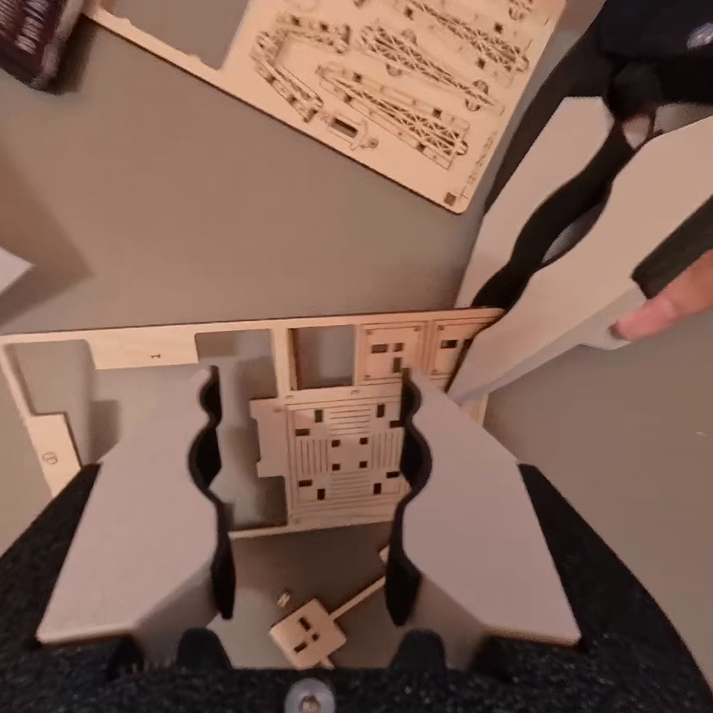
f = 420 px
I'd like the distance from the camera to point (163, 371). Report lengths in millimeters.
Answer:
Around 167 mm.
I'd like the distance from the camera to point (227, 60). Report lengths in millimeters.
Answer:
Around 175 mm.
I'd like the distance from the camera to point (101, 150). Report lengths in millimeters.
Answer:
Around 168 mm.
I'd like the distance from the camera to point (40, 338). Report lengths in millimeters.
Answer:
Around 127 mm.
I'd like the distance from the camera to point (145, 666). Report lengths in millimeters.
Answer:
Around 56 mm.
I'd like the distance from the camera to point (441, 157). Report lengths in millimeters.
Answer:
Around 188 mm.
